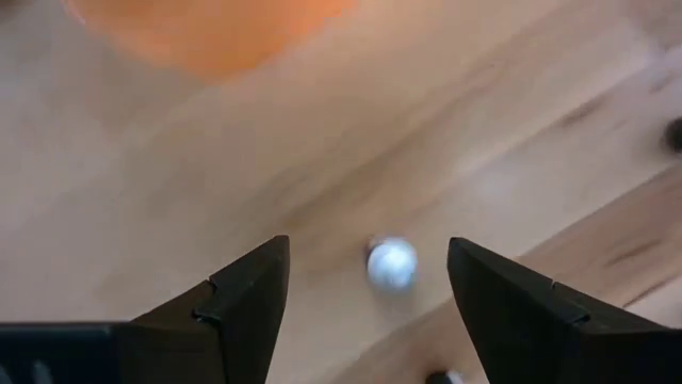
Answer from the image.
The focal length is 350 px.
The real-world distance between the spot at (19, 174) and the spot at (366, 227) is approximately 16.1 centimeters.
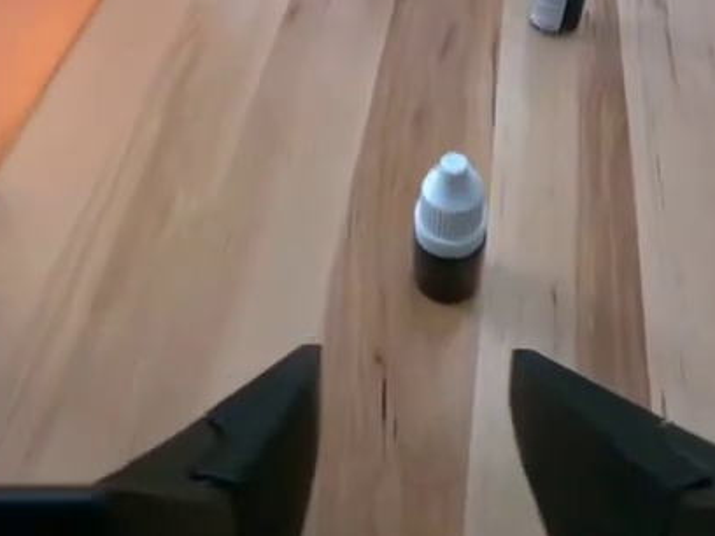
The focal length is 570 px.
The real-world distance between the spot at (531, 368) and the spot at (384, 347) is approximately 6.0 centimeters.
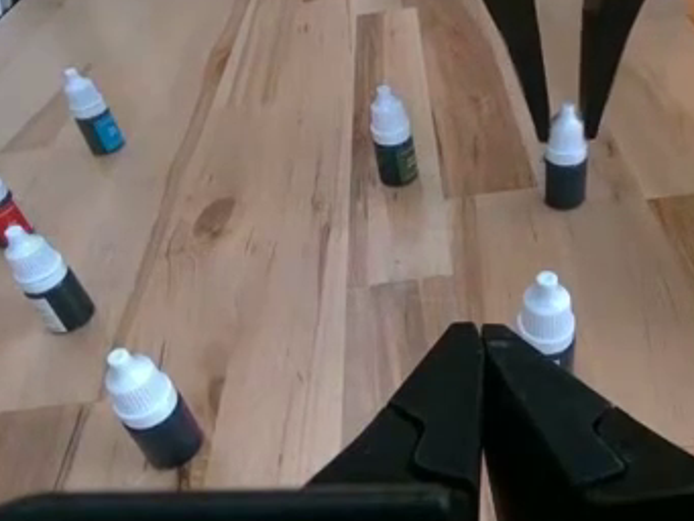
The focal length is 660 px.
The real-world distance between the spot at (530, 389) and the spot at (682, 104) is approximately 30.3 centimeters.
